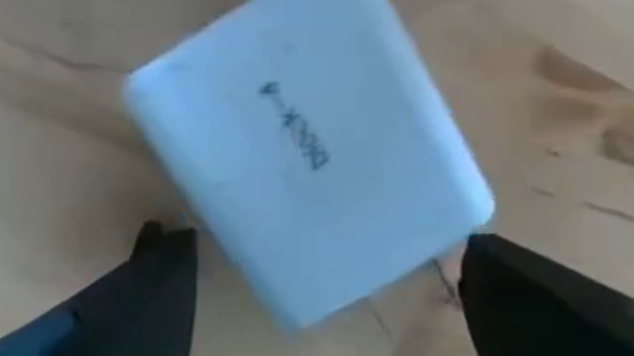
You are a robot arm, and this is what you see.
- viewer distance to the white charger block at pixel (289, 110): 8cm.
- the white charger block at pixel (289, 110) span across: 4cm.
